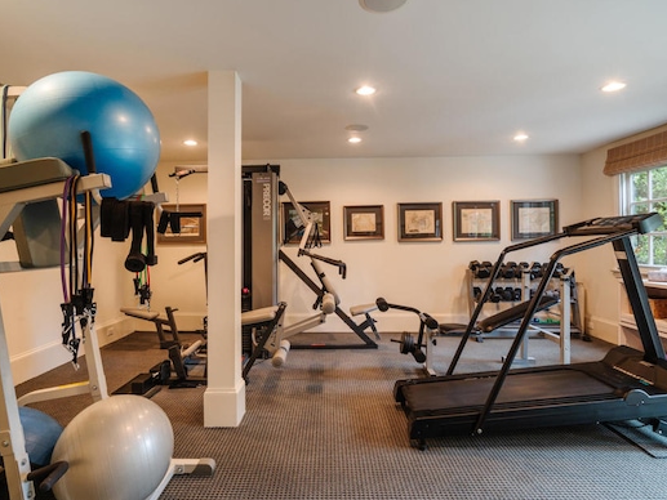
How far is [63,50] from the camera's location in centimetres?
208

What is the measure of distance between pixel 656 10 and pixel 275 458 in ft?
10.4

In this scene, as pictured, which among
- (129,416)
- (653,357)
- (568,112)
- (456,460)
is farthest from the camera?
(568,112)

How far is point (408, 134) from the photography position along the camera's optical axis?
3.63 meters

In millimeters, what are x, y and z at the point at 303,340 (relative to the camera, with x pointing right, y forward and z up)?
(-379, 4356, -1186)

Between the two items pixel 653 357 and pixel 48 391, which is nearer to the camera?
pixel 48 391

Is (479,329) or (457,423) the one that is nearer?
(457,423)

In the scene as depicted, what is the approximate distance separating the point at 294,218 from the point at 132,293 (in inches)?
102

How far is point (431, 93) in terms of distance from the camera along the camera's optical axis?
2608 millimetres

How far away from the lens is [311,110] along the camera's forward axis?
9.73 ft

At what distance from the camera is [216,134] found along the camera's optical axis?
2302mm

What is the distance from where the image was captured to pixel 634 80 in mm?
2350

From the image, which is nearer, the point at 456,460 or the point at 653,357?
the point at 456,460

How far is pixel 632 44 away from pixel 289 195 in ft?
9.36

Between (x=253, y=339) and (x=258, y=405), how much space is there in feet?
2.55

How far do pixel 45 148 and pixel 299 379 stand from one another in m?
2.58

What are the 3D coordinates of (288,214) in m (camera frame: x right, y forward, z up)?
(-0.63, 4.73, 0.50)

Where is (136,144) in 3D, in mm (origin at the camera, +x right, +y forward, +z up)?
(-791, 1361, 423)

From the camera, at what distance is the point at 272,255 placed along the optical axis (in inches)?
141

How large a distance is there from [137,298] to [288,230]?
7.74ft

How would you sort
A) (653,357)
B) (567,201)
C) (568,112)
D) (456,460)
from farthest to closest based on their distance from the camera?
(567,201)
(568,112)
(653,357)
(456,460)

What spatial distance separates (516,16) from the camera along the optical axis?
1.70 m

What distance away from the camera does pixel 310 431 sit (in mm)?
2250
